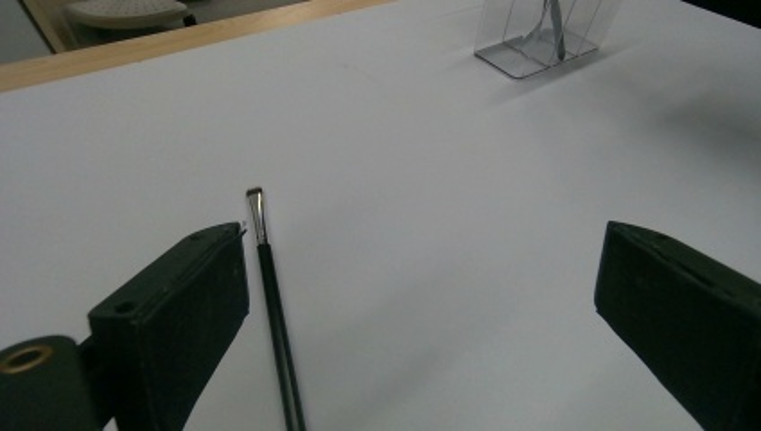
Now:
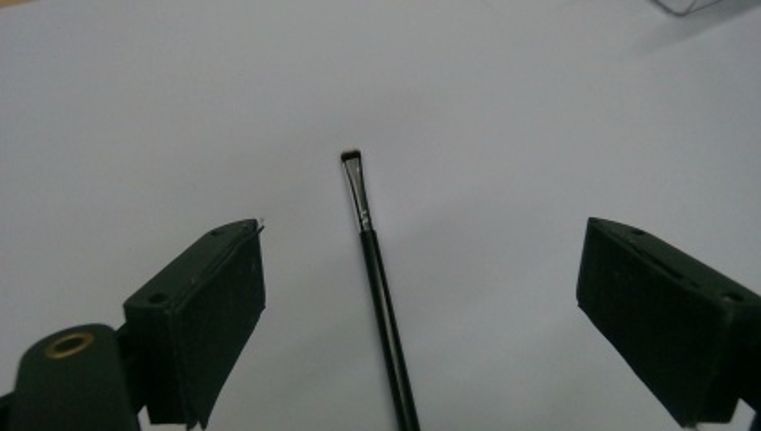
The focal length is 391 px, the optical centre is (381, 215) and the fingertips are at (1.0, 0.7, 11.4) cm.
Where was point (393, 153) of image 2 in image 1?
[290, 187]
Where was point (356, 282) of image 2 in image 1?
[252, 286]
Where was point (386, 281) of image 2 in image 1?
[277, 284]
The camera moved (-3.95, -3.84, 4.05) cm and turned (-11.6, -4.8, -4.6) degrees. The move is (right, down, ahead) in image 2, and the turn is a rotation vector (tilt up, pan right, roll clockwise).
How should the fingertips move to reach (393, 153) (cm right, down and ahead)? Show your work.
In image 1: (290, 187)
Lens distortion: small
Corrected for the turn = (290, 187) rotated by (11.6, 4.8, 4.6) degrees = (327, 100)
Shift in x = 327 - 393 = -66 px
Pixels from centre = 327 - 381 = -54 px
Depth = (focal length * move right - pixels from centre * move ahead) / shift = (391 * (-3.95) - (-54) * 4.05) / (-66) = (-1544.45 - (-218.7)) / (-66) = -1325.75 / (-66) = 20.1 cm
Right of the camera = (x - centre x) * depth / focal length = (393 - 381) * 20.1 / 391 = 0.6 cm
Down from the camera = (y - centre y) * depth / focal length = (153 - 215) * 20.1 / 391 = -3.2 cm
Offset = (right, down, depth) - fingertips = (0.6, -3.2, 20.1) - (1.0, 0.7, 11.4) = (-0.4, -3.9, 8.7) cm
Is that point where the fingertips would close? no
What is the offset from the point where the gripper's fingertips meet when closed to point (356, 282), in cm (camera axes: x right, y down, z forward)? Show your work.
In image 1: (252, 286)
Lens distortion: small
Corrected for the turn = (252, 286) rotated by (11.6, 4.8, 4.6) degrees = (287, 197)
Shift in y = 197 - 282 = -85 px
Pixels from centre = 197 - 215 = -18 px
Depth = (focal length * move down - pixels from centre * move ahead) / shift = (391 * (-3.84) - (-18) * 4.05) / (-85) = (-1501.44 - (-72.9)) / (-85) = -1428.54 / (-85) = 16.8 cm
Right of the camera = (x - centre x) * depth / focal length = (356 - 381) * 16.8 / 391 = -1.1 cm
Down from the camera = (y - centre y) * depth / focal length = (282 - 215) * 16.8 / 391 = 2.9 cm
Offset = (right, down, depth) - fingertips = (-1.1, 2.9, 16.8) - (1.0, 0.7, 11.4) = (-2.1, 2.2, 5.4) cm
Is that point where the fingertips would close? no
